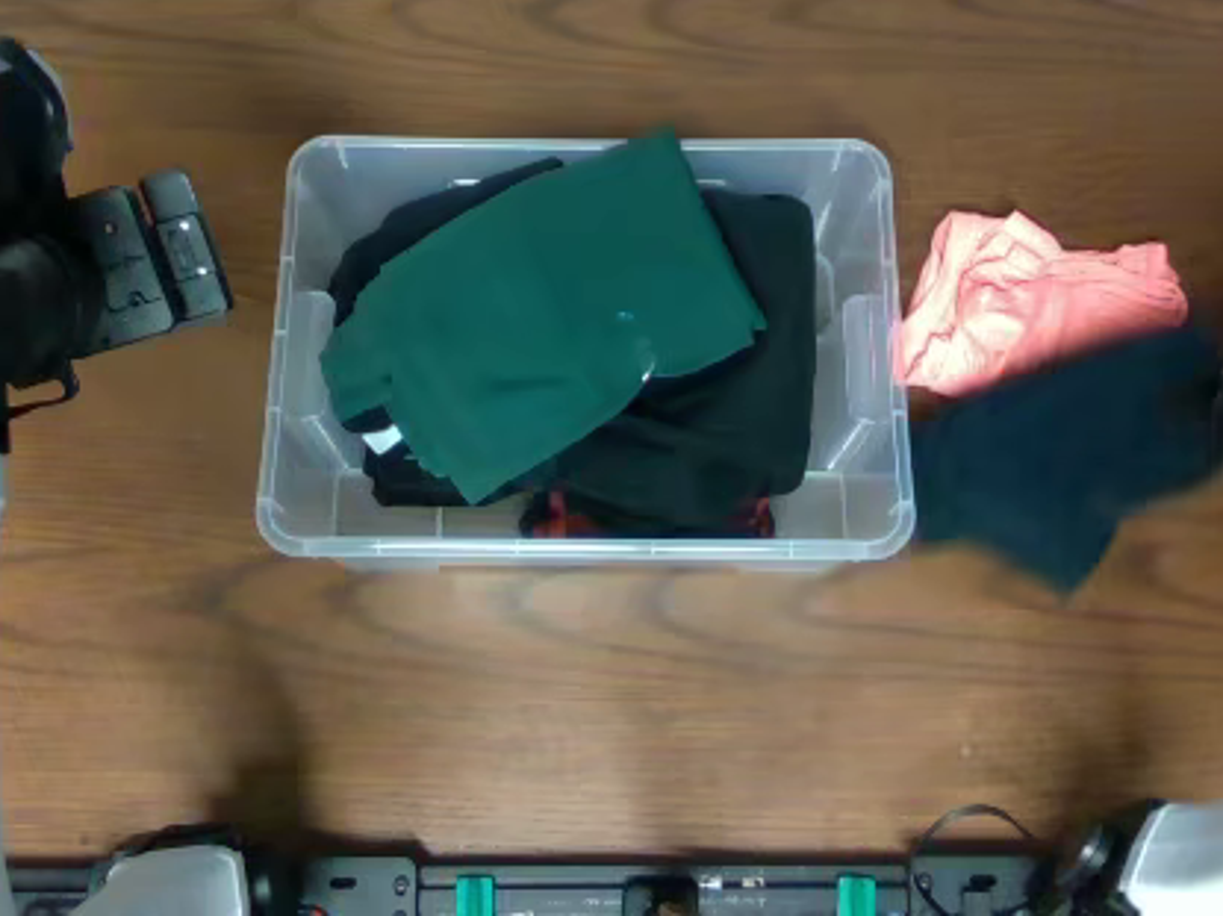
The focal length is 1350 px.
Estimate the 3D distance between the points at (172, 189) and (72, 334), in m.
0.088
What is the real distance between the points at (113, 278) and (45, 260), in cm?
5.4
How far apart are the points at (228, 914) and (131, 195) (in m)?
0.350
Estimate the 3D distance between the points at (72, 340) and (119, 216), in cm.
5.9
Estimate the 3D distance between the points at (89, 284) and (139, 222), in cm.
3.5
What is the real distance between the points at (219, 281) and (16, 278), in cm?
14.9
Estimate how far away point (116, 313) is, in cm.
57.6
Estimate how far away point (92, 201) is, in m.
0.566
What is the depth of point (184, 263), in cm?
59.2
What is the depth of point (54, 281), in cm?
51.7
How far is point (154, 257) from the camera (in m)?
0.571
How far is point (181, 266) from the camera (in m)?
0.592
